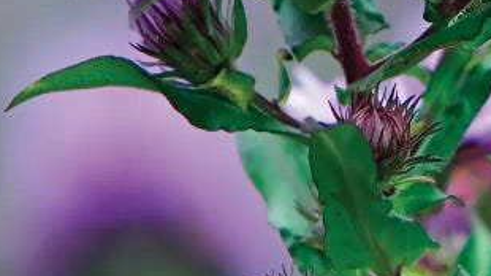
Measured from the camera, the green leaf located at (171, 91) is 9.6 in away.
